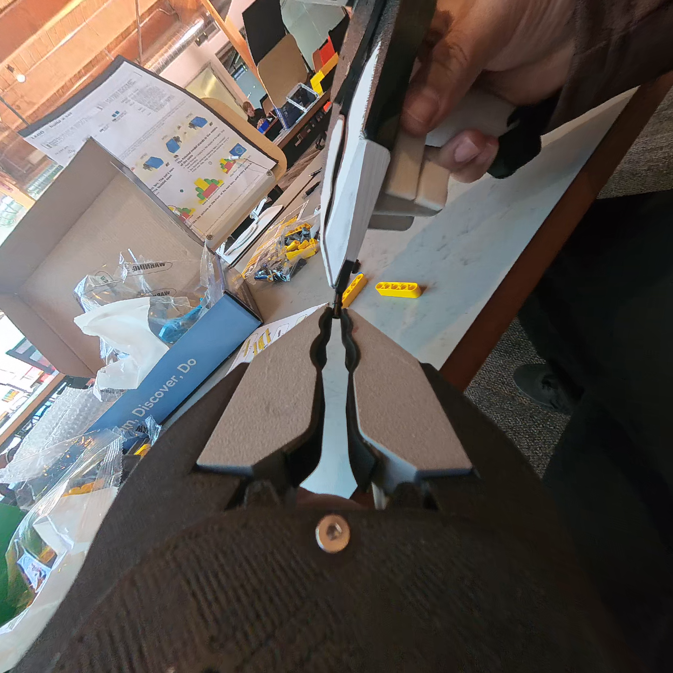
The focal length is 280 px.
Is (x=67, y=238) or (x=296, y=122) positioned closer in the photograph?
(x=67, y=238)

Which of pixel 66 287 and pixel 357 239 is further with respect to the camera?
pixel 66 287

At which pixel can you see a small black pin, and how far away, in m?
(341, 291), 0.147 m

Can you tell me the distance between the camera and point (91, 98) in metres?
0.61

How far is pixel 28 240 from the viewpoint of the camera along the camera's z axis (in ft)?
1.56

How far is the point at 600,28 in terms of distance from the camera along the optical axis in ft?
0.40

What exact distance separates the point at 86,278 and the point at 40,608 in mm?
422

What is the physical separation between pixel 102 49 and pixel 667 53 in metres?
7.51

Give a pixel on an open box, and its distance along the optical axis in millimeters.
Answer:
(91, 218), 499 millimeters

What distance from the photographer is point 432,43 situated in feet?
0.41

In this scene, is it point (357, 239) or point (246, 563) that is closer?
point (246, 563)

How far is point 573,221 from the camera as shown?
181 millimetres

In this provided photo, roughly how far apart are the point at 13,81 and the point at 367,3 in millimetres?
6832

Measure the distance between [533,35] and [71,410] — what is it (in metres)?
0.60

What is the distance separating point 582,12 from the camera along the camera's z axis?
0.12 metres

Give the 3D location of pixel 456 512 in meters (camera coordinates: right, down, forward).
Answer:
(0.024, 0.035, 0.056)

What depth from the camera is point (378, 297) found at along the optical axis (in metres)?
0.23

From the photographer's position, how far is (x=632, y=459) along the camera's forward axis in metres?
0.17

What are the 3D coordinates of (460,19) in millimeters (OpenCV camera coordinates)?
(53, -136, 121)
